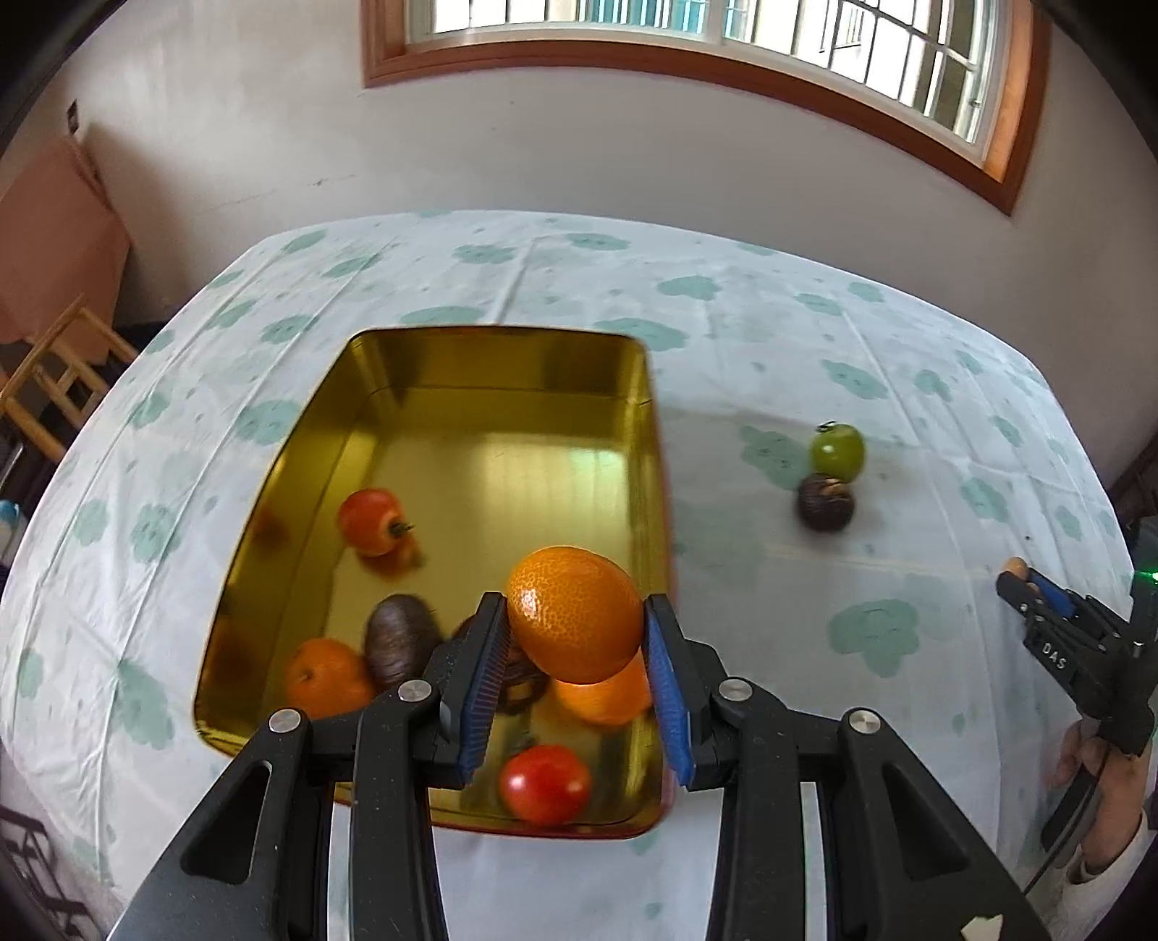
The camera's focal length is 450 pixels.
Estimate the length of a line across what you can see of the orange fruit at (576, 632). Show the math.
True size: about 3.7 cm
Opposite edges: (569, 546), (581, 683)
Apparent size = sqrt((581 - 569)^2 + (683 - 546)^2) = 138 px
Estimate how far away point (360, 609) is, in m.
0.182
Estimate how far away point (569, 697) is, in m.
0.147
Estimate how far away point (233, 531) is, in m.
0.199
